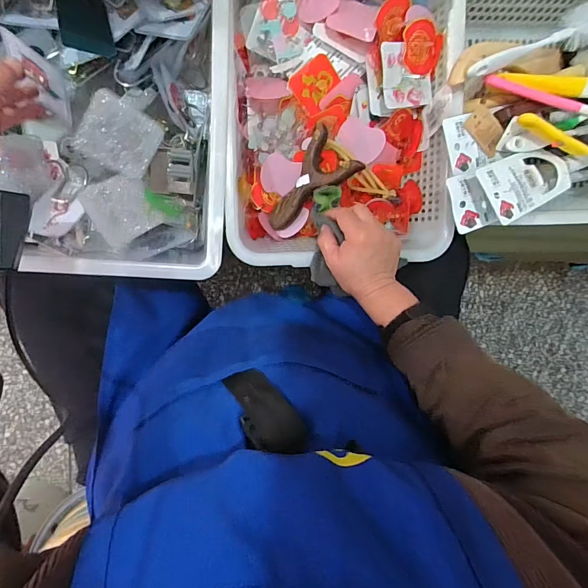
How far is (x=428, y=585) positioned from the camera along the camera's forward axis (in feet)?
0.583

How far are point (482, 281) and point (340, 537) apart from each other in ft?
3.571

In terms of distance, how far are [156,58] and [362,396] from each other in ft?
1.514

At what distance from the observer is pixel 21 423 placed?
0.972 metres

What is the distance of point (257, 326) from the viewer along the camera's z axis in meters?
0.487

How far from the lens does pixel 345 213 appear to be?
0.459 m

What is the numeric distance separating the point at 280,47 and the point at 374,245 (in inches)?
11.09

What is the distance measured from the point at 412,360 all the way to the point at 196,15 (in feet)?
1.585

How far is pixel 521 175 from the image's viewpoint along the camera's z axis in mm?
475

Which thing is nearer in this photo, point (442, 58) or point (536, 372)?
point (442, 58)

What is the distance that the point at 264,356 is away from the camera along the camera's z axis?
38.7cm

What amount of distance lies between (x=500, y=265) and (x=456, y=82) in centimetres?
80.0

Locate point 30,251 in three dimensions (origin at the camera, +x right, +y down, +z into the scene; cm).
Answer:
(-31.7, -5.2, 43.9)

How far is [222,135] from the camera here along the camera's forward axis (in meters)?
0.440

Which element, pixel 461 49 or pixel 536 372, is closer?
pixel 461 49

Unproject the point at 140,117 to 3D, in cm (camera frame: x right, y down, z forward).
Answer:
(-18.3, -21.1, 43.7)

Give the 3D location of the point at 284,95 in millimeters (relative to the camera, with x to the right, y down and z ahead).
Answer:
(-13, -261, 492)

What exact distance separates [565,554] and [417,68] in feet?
1.749

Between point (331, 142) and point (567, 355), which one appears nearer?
point (331, 142)

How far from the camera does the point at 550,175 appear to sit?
0.514m

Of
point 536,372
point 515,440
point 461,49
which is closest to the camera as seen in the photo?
point 515,440

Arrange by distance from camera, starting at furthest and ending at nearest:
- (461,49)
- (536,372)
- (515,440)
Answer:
(536,372)
(461,49)
(515,440)

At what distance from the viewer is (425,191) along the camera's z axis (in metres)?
0.542
